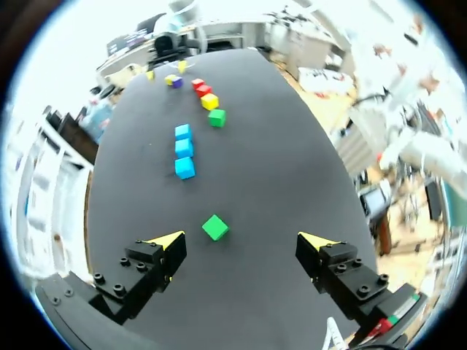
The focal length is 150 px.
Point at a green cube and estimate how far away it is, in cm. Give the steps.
Location: (214, 226)
Edges: (207, 220), (223, 236)
Size in the image = √((223 − 207)² + (236 − 220)²) = 23 px
Real size ≈ 3.5 cm
Depth = focal length × real size ÷ size in the image = 150 × 3.5 ÷ 23 = 22.8 cm
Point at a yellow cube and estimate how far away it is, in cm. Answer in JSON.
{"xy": [209, 101], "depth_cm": 35.5}
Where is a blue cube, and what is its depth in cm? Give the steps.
Location: (184, 165)
Edges: (182, 158), (186, 178)
Size in the image = √((186 − 182)² + (178 − 158)²) = 20 px
Real size ≈ 4.0 cm
Depth = focal length × real size ÷ size in the image = 150 × 4.0 ÷ 20 = 30.0 cm
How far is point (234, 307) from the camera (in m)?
0.20
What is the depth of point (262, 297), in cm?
20.5
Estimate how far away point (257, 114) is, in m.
0.37
